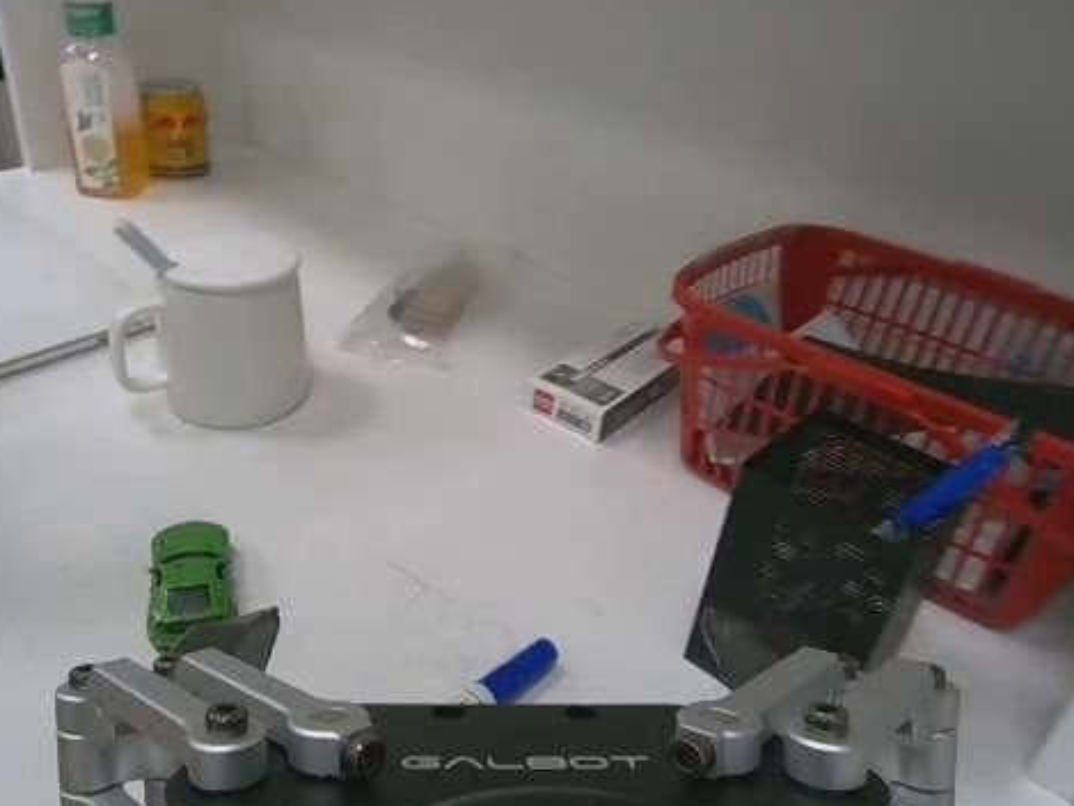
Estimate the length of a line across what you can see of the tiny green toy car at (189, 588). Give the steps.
Physical size: about 3.7 cm
Opposite edges: (149, 588), (232, 588)
Size in the image = 232 - 149 = 83 px
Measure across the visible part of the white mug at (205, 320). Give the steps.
Physical size: about 10.9 cm
Opposite edges: (198, 244), (216, 426)
Size in the image = sqrt((216 - 198)^2 + (426 - 244)^2) = 183 px
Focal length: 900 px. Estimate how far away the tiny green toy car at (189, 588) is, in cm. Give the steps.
Distance from the camera = focal length * physical size / size in the image = 900 * 3.7 / 83 = 40.1 cm
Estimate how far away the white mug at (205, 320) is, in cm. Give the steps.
Distance from the camera = focal length * physical size / size in the image = 900 * 10.9 / 183 = 53.6 cm
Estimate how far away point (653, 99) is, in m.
0.650
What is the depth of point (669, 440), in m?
0.566
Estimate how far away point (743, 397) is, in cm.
47.5
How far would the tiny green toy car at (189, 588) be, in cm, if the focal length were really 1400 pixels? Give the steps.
Distance from the camera = focal length * physical size / size in the image = 1400 * 3.7 / 83 = 62.4 cm
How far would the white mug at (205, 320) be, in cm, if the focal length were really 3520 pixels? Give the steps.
Distance from the camera = focal length * physical size / size in the image = 3520 * 10.9 / 183 = 209.7 cm
